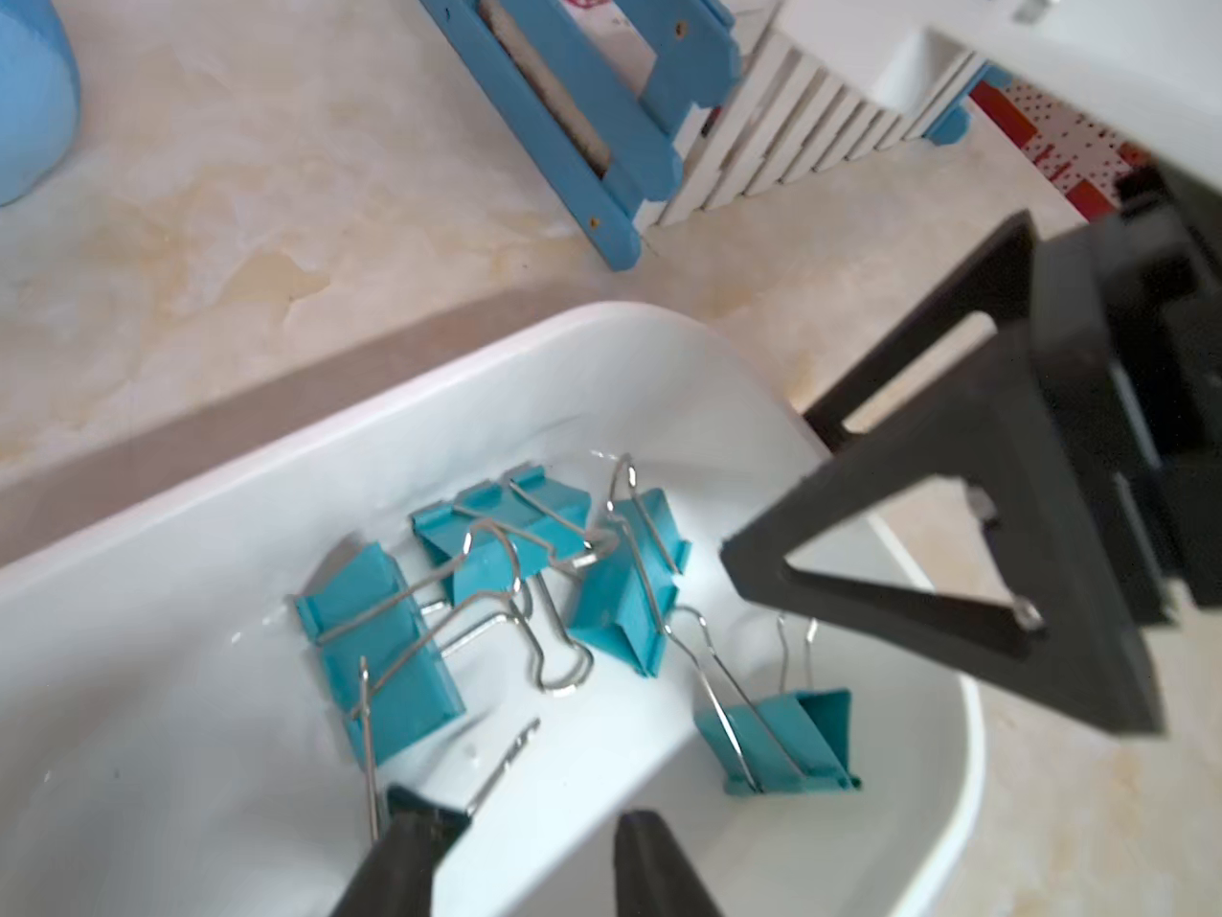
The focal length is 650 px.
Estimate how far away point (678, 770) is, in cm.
20.7
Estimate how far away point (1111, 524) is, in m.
0.10
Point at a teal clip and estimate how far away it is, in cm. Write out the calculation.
Position in the image: (383, 635)
Opposite edges: (340, 570), (414, 741)
Span in pixels = √((414 − 340)² + (741 − 570)²) = 186 px
Physical span ≈ 5.0 cm
Distance = focal length × physical span ÷ span in pixels = 650 × 5.0 ÷ 186 = 17.5 cm
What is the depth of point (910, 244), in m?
0.37
